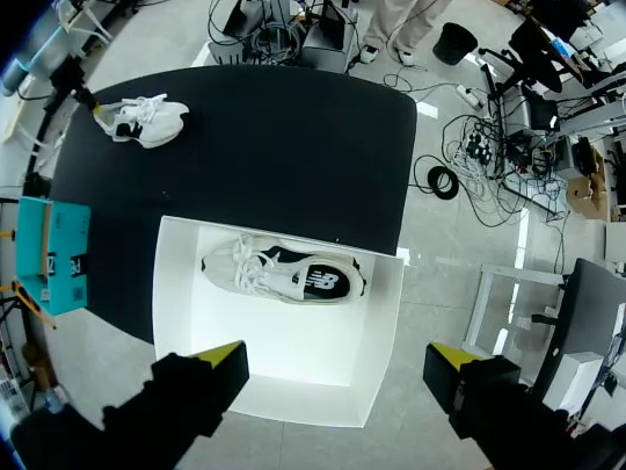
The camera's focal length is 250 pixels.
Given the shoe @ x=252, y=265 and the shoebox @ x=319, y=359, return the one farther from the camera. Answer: the shoebox
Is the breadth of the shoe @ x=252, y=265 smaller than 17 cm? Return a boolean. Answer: true
